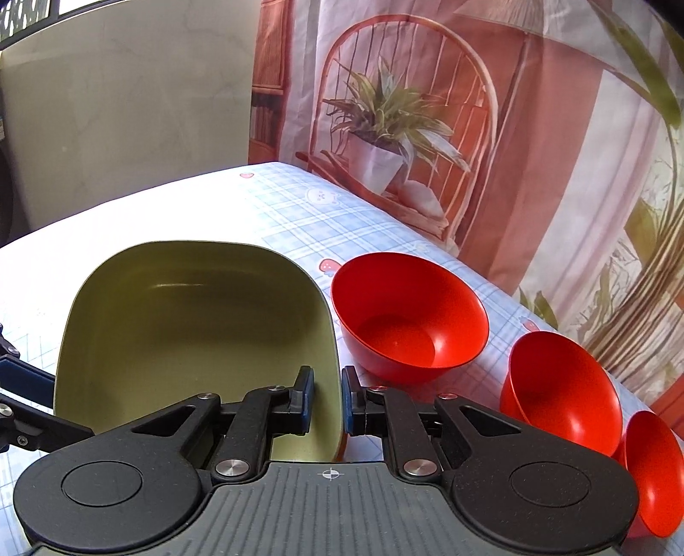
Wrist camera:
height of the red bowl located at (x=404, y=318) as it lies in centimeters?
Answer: 5.1 centimetres
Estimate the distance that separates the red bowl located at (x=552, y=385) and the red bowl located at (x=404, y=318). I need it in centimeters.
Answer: 15.2 centimetres
